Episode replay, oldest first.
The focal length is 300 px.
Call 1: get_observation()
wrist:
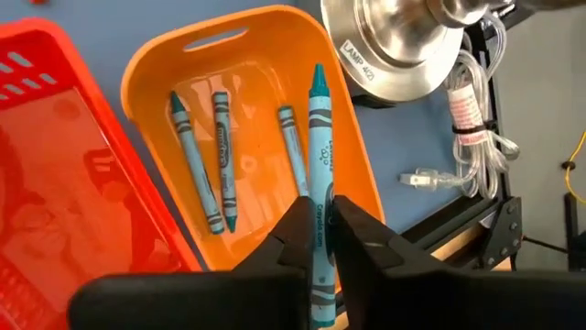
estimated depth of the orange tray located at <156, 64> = 13.8 cm
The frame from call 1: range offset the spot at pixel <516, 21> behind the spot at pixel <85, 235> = 7.7 cm
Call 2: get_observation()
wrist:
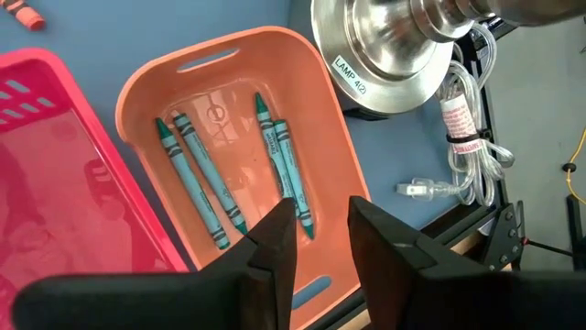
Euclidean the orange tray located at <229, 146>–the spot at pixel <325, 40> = 9.1 cm
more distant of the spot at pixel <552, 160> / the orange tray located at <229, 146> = the spot at pixel <552, 160>
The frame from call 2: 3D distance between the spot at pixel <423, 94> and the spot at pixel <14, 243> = 26.9 cm
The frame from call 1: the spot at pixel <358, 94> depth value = 20.6 cm
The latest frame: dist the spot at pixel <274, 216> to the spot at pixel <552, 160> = 236.3 cm
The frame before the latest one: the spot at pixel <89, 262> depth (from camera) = 17.1 cm
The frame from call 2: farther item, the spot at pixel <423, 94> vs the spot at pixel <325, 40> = the spot at pixel <423, 94>
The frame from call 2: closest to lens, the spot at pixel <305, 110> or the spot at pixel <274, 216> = the spot at pixel <274, 216>
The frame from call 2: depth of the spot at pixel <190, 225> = 18.4 cm
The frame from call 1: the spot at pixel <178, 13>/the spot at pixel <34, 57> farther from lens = the spot at pixel <178, 13>
